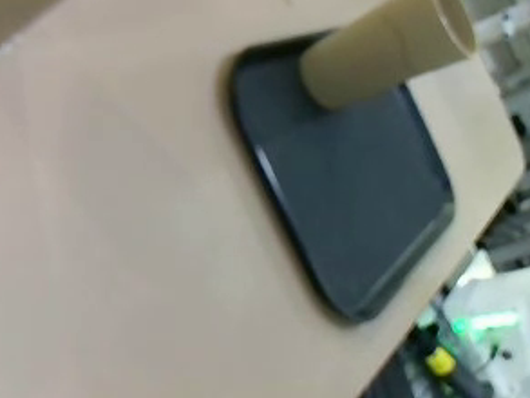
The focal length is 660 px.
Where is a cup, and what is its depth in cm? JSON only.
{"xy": [418, 33], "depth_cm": 55.3}
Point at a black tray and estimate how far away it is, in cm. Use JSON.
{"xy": [355, 180], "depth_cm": 65.8}
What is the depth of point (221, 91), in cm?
52.7
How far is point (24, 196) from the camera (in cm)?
35.0
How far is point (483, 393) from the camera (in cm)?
98.1
